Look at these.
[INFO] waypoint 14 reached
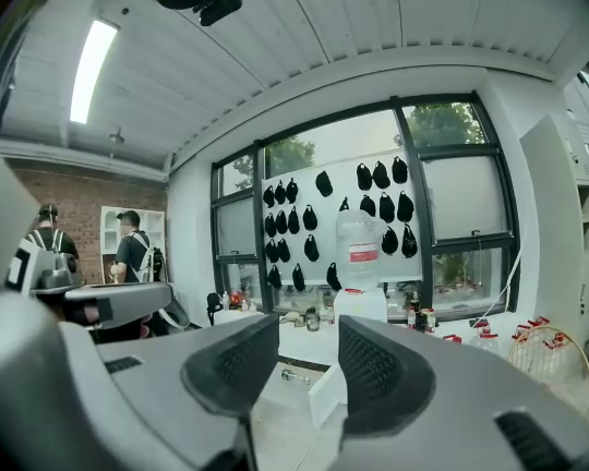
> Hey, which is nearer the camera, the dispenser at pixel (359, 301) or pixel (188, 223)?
The dispenser at pixel (359, 301)
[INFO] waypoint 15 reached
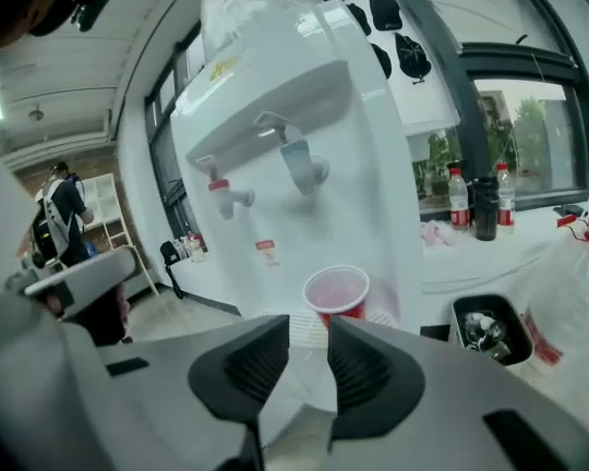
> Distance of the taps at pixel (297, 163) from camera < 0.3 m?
Yep
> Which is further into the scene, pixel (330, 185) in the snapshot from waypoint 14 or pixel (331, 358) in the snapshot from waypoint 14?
Pixel (330, 185) in the snapshot from waypoint 14
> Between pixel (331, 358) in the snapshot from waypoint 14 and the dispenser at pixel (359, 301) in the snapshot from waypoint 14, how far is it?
0.81 m
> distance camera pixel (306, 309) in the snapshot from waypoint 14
1.75 m
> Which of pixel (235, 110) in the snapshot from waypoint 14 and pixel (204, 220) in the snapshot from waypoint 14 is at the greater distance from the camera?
Pixel (204, 220) in the snapshot from waypoint 14
